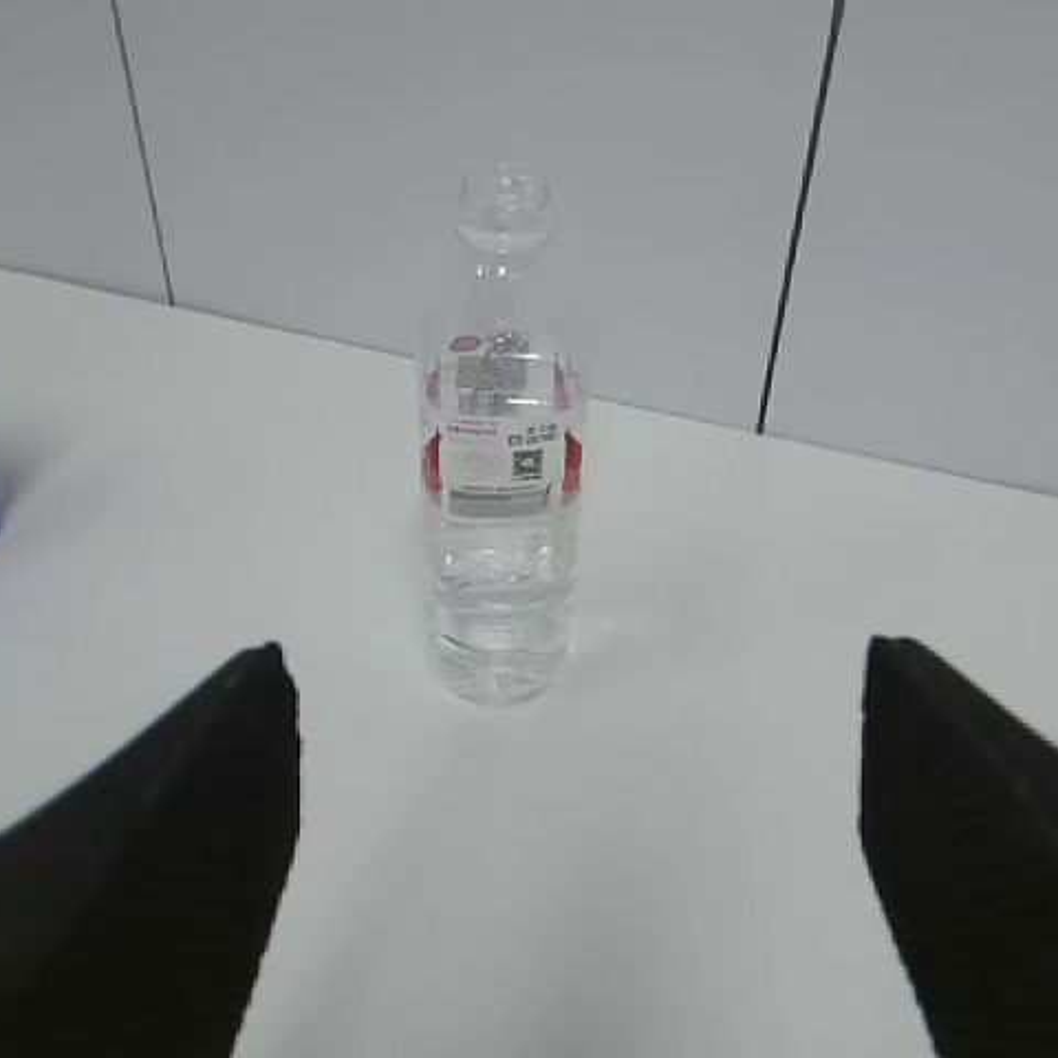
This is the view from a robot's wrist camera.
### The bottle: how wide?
About 5.6 centimeters

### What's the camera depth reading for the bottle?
About 38.7 centimeters

